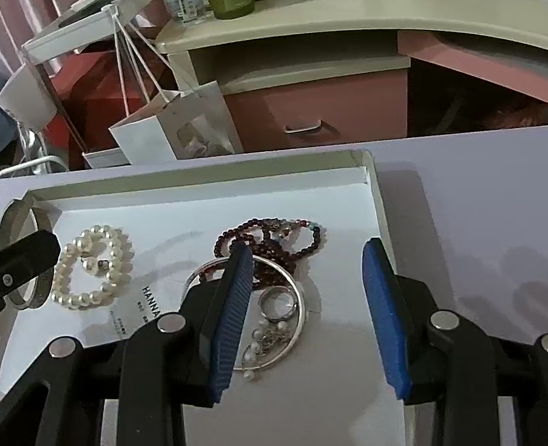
The surface at 57,67 has a depth from the camera of 670 millimetres.
The surface at 18,274 lies at a distance from the surface at 192,267 of about 116 millimetres.
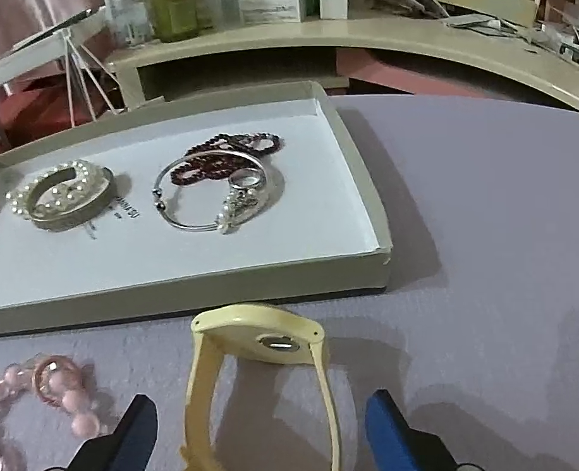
The surface at 90,78 has a depth from the camera of 558 millimetres.
The surface at 576,329 lies at a distance from the surface at 203,405 of about 176 millimetres.
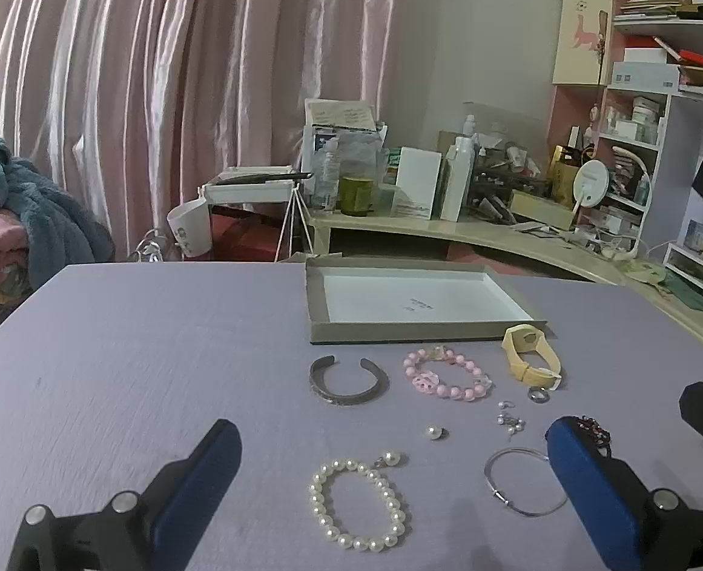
The surface at 175,381 has a depth from the camera of 323 millimetres.
The surface at 273,320 lies at a distance from the surface at 342,134 of about 670 millimetres.
